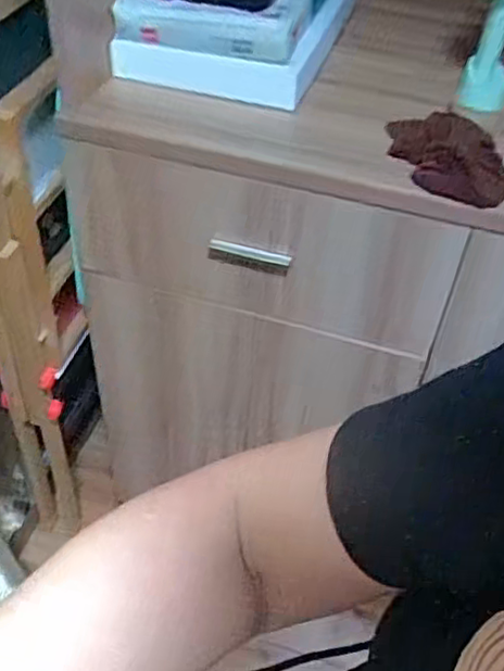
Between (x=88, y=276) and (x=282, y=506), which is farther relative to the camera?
(x=88, y=276)

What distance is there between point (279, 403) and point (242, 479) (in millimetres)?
723

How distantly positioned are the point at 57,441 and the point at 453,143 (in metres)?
0.794

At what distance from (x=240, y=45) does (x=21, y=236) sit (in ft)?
1.177

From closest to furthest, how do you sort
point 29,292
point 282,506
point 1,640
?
point 1,640 < point 282,506 < point 29,292

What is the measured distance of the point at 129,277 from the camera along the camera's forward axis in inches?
38.83

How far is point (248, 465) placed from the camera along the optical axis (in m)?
0.315

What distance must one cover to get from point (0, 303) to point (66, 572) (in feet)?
2.556

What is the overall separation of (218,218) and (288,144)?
0.377 feet

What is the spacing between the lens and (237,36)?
86.4 centimetres

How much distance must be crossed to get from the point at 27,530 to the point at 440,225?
1060 millimetres

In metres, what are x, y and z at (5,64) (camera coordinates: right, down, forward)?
(-0.268, -0.293, 0.808)

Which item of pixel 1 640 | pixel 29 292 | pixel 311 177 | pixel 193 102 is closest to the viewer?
pixel 1 640

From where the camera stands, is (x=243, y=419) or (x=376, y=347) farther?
(x=243, y=419)

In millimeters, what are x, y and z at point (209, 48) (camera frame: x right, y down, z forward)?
(-51, -335, 879)

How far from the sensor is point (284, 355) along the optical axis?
978mm

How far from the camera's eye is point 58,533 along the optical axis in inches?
57.71

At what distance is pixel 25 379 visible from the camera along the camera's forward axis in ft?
3.582

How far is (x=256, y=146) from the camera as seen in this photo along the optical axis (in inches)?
32.57

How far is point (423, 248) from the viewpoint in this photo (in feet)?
2.685

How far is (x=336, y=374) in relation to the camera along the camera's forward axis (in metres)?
0.971

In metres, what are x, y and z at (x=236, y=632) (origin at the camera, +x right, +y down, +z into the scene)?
(-0.007, 0.129, 0.302)

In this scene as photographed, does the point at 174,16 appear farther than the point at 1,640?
Yes
